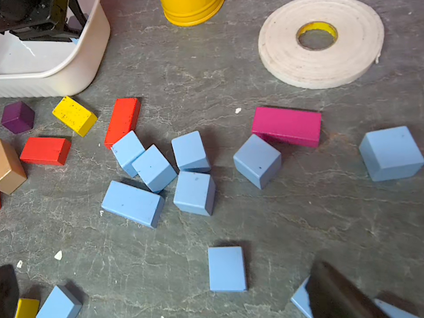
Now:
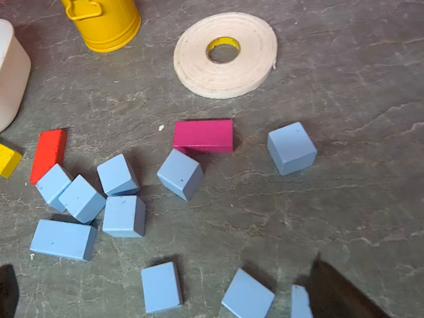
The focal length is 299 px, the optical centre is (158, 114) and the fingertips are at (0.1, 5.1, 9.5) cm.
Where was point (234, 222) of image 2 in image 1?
[311, 220]
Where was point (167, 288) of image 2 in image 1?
[235, 271]
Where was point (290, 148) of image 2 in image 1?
[391, 154]
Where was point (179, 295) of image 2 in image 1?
[245, 280]
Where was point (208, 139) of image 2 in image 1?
[290, 129]
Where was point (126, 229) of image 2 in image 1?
[197, 206]
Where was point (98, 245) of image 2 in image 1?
[165, 215]
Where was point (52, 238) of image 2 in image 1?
[123, 200]
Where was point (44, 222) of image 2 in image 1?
[115, 184]
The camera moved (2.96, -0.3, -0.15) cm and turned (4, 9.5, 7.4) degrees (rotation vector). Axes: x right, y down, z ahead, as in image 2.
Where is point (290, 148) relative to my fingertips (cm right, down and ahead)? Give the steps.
In image 1: (391, 154)
Lens distortion: small
With the camera's turn undone = (391, 154) rotated by (-4, -9.5, -7.4) degrees = (325, 146)
Shift in x = 325 - 290 = 35 px
Pixels from centre = 325 - 158 = 167 px
Depth = (focal length * move right - pixels from centre * move ahead) / shift = (299 * 2.96 - 167 * (-0.15)) / 35 = (885.04 - (-25.05)) / 35 = 910.09 / 35 = 26.0 cm
Right of the camera ~ 11.5 cm
Down from the camera ~ 2.7 cm
Offset = (right, down, depth) - fingertips = (11.5, 2.7, 26.0) - (0.1, 5.1, 9.5) = (11.4, -2.4, 16.5) cm
Between the fingers? no
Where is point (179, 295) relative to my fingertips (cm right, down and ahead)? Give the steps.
In image 1: (245, 280)
Lens distortion: small
With the camera's turn undone = (245, 280) rotated by (-4, -9.5, -7.4) degrees = (217, 291)
Shift in x = 217 - 179 = 38 px
Pixels from centre = 217 - 158 = 59 px
Depth = (focal length * move right - pixels from centre * move ahead) / shift = (299 * 2.96 - 59 * (-0.15)) / 38 = (885.04 - (-8.85)) / 38 = 893.89 / 38 = 23.5 cm
Right of the camera ~ 1.6 cm
Down from the camera ~ 13.2 cm
Offset = (right, down, depth) - fingertips = (1.6, 13.2, 23.5) - (0.1, 5.1, 9.5) = (1.5, 8.1, 14.0) cm
Between the fingers? no
